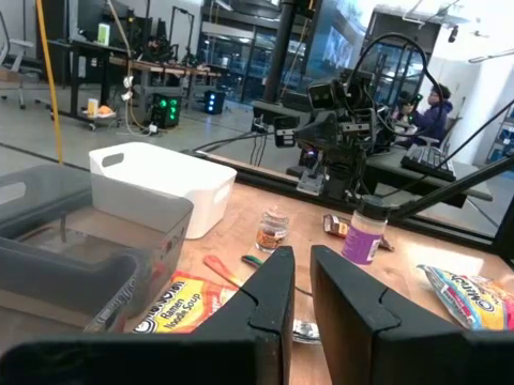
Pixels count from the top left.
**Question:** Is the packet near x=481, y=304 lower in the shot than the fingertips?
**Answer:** yes

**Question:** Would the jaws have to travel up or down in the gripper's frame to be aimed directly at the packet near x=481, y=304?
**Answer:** down

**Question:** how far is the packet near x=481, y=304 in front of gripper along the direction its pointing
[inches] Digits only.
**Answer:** 9.8

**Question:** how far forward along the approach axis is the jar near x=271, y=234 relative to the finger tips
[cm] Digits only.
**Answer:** 35.2

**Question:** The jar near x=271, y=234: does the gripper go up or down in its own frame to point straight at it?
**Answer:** down

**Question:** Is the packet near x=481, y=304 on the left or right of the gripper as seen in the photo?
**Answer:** right

